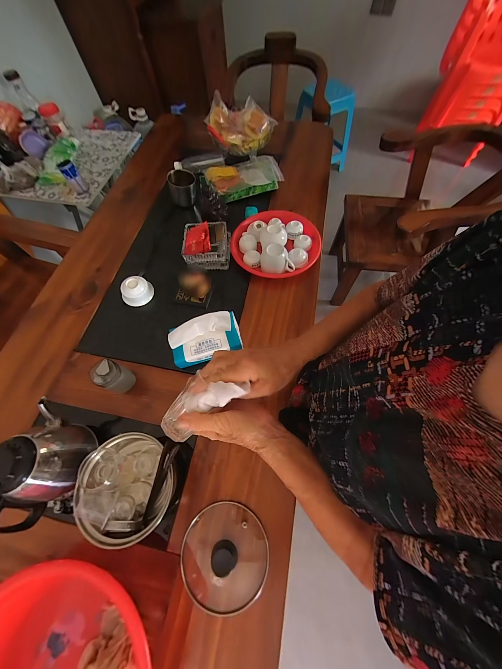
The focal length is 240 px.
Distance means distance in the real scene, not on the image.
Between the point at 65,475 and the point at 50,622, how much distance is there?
0.22 metres

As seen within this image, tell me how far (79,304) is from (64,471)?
16.66 inches

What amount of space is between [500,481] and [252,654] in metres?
0.50

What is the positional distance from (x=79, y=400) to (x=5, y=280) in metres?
1.03

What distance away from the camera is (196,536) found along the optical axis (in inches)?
20.55

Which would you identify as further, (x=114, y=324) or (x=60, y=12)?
(x=60, y=12)

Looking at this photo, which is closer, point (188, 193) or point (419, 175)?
point (188, 193)

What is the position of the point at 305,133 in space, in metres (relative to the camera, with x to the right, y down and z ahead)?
(0.217, -0.807, 0.962)

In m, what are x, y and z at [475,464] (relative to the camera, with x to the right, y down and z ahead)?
(0.148, 0.086, 0.159)

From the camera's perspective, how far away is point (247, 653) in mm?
379

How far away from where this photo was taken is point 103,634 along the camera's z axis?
38.4 cm

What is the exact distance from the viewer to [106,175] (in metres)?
1.15

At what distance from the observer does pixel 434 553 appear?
0.17 metres

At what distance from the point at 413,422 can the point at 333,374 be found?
13.8cm

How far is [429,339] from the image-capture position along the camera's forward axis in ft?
0.67

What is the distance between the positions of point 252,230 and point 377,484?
2.200 feet

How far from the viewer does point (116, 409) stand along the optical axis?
0.54m

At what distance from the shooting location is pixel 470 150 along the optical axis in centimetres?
182.6

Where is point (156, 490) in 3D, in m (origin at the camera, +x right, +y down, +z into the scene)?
(-0.163, 0.270, 0.416)

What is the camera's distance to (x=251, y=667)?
14.78 inches

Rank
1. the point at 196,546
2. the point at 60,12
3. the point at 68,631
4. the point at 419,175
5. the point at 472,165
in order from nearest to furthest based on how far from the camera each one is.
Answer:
the point at 68,631 → the point at 196,546 → the point at 419,175 → the point at 60,12 → the point at 472,165

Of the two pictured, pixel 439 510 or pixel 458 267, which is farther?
pixel 458 267

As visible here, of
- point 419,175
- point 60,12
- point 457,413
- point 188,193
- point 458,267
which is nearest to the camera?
point 457,413
